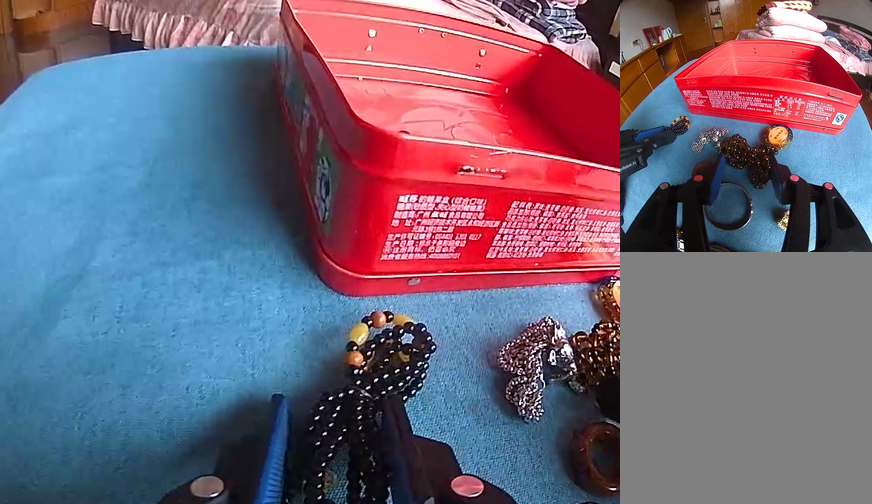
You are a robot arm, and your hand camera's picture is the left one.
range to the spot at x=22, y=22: 2.235 meters
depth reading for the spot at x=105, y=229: 0.173 meters
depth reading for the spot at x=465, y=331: 0.152 meters
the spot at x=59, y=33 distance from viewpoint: 2.405 meters
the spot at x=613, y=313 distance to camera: 0.163 meters
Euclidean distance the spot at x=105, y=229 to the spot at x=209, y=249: 0.051 meters
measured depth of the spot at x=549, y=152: 0.287 meters
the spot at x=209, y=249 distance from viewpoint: 0.170 meters
